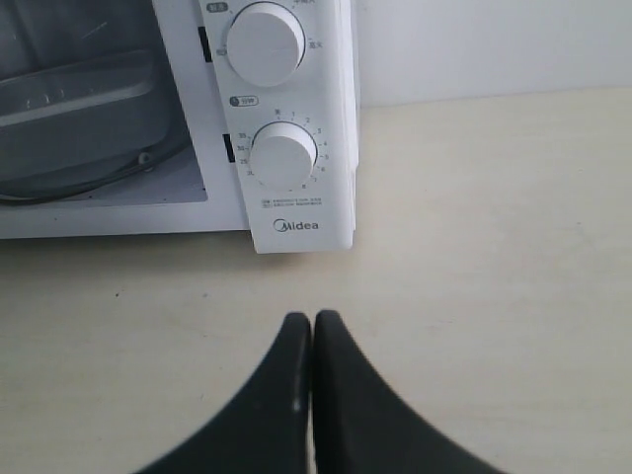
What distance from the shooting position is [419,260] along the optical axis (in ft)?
1.315

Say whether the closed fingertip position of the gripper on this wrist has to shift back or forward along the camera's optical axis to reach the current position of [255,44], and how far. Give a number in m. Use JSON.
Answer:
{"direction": "forward", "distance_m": 0.164}

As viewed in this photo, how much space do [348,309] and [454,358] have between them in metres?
0.084

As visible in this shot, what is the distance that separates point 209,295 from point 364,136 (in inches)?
11.64

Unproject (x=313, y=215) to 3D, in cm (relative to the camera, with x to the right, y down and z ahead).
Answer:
(-0.1, -0.1, 36.9)

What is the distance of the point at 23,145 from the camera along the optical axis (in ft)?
1.494

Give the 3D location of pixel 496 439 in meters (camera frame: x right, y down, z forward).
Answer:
(0.101, 0.124, 0.273)

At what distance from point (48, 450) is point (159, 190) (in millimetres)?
220

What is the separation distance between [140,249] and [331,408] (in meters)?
0.411

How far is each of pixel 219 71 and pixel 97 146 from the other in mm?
223

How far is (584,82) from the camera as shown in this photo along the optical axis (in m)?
0.615

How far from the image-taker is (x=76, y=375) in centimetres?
34.6

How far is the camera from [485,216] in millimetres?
438

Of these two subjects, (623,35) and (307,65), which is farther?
(623,35)

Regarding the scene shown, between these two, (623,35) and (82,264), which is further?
(623,35)

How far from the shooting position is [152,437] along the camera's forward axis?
0.299 meters

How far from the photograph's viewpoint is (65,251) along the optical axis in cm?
46.8

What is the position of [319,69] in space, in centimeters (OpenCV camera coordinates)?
(0.3, -9.1, 30.1)

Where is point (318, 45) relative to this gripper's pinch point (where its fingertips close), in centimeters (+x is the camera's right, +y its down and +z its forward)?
(0.3, -13.4, 17.3)

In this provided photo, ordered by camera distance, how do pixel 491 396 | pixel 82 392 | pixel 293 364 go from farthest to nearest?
1. pixel 82 392
2. pixel 491 396
3. pixel 293 364

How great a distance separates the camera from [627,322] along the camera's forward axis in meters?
0.326

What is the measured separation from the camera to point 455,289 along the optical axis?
0.369 meters

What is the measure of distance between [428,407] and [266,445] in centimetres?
25.5

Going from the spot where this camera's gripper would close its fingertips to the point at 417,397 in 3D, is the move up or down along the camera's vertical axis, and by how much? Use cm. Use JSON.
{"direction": "down", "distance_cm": 7.9}

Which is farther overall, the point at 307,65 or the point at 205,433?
the point at 307,65

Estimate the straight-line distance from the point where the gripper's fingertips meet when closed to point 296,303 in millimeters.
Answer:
259

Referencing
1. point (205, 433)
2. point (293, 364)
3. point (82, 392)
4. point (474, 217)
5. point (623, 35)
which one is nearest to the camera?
point (205, 433)
